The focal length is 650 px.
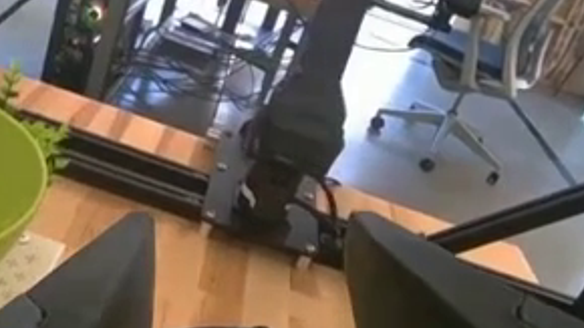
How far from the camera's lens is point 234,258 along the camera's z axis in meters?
0.661

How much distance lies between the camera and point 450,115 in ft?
11.465

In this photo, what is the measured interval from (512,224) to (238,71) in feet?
7.874

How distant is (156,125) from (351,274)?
2.495ft

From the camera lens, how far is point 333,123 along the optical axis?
635 mm

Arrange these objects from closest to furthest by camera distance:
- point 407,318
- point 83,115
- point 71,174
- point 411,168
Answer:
point 407,318, point 71,174, point 83,115, point 411,168

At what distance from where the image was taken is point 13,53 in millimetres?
2732

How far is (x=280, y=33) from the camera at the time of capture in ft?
10.247

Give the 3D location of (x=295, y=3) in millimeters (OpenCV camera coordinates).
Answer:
(4, -455, 1834)

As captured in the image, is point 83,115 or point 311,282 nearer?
point 311,282

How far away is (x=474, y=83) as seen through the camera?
9.956ft

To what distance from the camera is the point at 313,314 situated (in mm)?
632

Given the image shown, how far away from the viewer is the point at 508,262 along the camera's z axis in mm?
832

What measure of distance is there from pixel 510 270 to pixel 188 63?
2258 millimetres

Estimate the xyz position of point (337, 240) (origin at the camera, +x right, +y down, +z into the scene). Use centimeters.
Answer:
(4.6, 8.1, 72.2)

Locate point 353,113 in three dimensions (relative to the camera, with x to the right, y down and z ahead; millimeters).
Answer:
(306, -267, 3466)

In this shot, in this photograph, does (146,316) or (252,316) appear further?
(252,316)

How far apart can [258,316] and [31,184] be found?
0.337 meters

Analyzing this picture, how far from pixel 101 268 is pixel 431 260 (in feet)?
0.140

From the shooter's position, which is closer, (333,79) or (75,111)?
(333,79)

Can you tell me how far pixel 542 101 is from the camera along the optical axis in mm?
4619

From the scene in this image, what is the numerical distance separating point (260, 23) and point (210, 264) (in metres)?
2.612

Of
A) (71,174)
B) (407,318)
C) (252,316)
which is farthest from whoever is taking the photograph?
(71,174)
